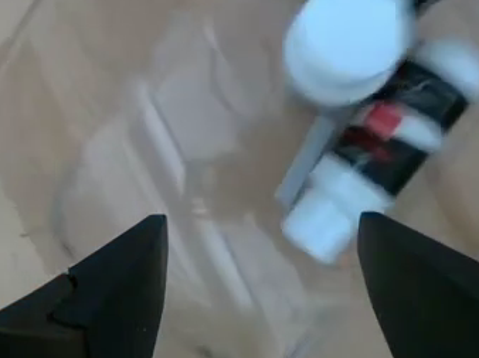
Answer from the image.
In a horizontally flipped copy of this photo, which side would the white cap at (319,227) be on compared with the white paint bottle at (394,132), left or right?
right

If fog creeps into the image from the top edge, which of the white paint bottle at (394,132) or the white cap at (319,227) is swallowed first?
the white paint bottle

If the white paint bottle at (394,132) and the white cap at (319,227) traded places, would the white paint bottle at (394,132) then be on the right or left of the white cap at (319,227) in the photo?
left

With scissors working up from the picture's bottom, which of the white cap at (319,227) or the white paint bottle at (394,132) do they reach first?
the white cap

